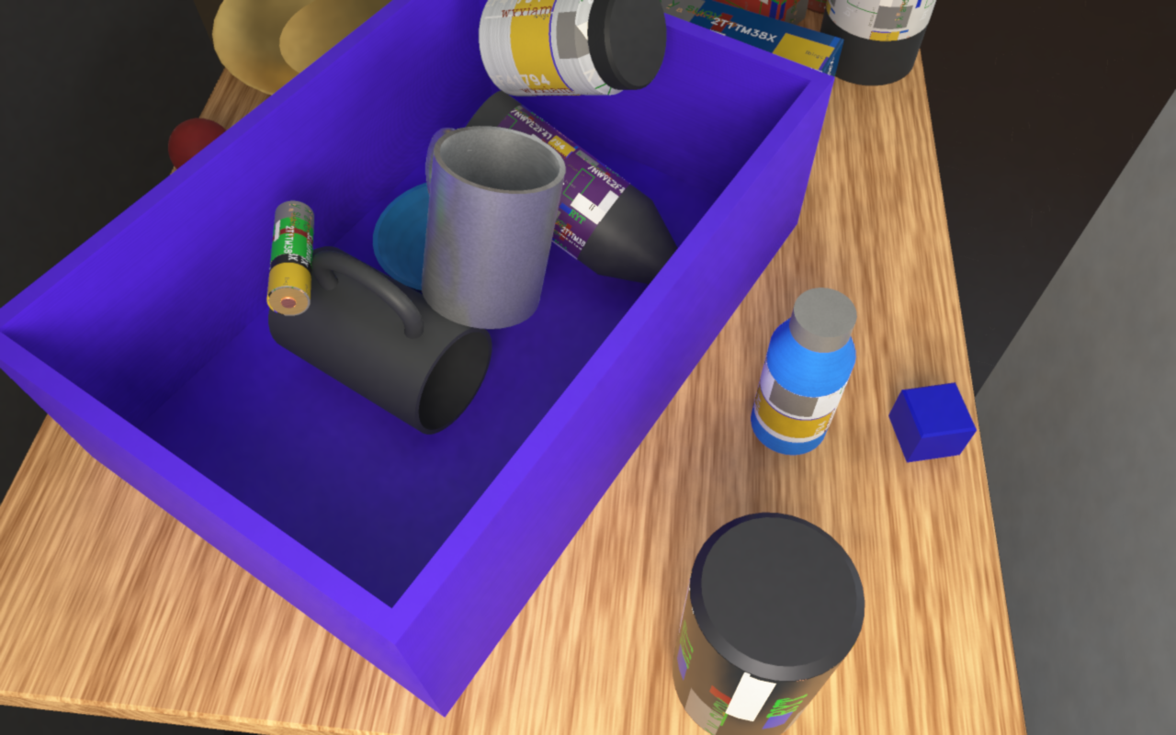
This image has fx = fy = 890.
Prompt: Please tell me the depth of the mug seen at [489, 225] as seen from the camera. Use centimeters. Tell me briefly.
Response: Its depth is about 43.7 cm.

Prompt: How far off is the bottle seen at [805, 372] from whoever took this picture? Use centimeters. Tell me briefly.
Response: Maybe 44.0 cm.

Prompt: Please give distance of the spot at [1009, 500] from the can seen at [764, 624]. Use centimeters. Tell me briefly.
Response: Close to 105.2 cm.

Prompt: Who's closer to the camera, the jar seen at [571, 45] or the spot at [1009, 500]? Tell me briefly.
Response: The jar seen at [571, 45] sits closer.

